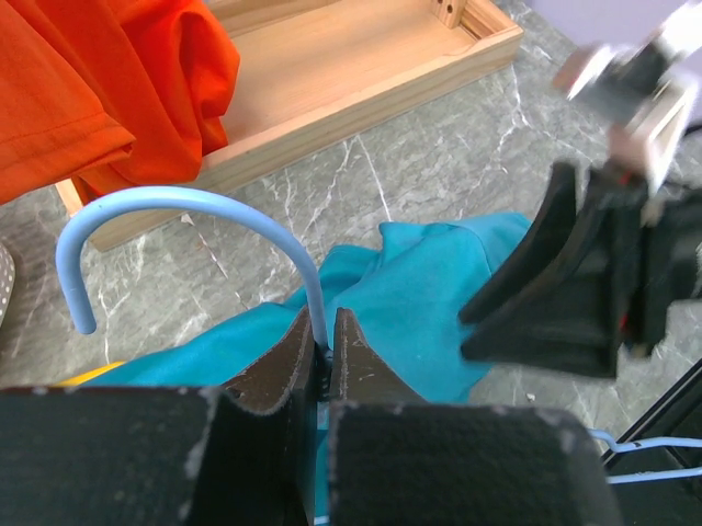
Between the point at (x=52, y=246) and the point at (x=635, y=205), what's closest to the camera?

The point at (x=635, y=205).

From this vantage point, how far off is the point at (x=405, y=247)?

37.6 centimetres.

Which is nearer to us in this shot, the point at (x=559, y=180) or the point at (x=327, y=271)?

The point at (x=559, y=180).

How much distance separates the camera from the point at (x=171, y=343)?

39.3 centimetres.

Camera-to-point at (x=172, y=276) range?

42.1 centimetres.

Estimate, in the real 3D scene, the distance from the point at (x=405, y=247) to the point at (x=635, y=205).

20.6 centimetres.

